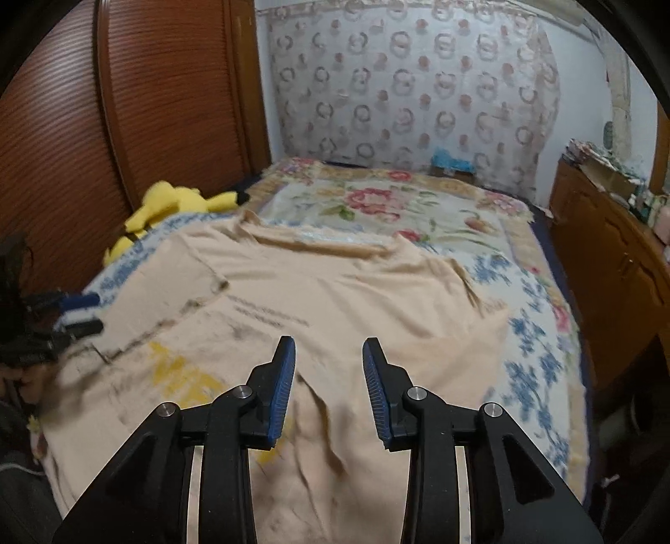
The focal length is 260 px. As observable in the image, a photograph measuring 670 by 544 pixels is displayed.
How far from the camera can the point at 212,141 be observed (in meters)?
1.03

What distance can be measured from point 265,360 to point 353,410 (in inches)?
3.49

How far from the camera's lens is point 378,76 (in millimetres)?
1455

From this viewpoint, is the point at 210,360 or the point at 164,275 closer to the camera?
the point at 210,360

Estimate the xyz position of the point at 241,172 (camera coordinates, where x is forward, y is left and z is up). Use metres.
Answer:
(1.284, 0.474, 0.578)

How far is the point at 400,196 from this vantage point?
3.559 feet

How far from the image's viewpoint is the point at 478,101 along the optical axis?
1278 mm

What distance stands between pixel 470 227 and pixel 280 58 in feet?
6.61

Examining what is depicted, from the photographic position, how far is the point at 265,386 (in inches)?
3.21

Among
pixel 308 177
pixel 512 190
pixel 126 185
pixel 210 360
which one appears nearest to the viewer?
pixel 210 360

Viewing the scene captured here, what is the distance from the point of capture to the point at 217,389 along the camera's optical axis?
19.2 centimetres

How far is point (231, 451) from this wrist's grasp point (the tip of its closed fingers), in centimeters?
8.3

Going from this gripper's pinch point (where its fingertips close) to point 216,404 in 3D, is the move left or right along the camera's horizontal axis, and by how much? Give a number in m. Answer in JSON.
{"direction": "left", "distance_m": 0.035}

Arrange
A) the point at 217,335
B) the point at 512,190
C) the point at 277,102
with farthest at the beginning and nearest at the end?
1. the point at 277,102
2. the point at 512,190
3. the point at 217,335

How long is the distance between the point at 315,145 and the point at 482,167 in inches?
54.24

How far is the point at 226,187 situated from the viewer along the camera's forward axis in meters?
1.20

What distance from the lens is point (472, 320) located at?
0.727 feet

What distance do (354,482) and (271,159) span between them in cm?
245.4

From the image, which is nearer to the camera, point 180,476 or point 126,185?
point 180,476

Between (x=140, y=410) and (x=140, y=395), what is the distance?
17mm

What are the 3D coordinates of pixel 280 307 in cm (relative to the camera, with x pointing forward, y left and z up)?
(26.0, 4.9, -3.0)

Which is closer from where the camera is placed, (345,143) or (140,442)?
(140,442)

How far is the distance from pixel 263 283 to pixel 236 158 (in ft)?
3.93

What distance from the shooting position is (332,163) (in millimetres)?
1385

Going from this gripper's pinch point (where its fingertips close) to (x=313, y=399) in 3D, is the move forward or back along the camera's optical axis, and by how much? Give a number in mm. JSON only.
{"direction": "forward", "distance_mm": 54}

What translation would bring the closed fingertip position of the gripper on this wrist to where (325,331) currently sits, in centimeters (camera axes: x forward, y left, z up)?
(10.4, 0.4, -1.3)

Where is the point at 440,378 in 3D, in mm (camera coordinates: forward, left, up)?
(182, -90, -81)
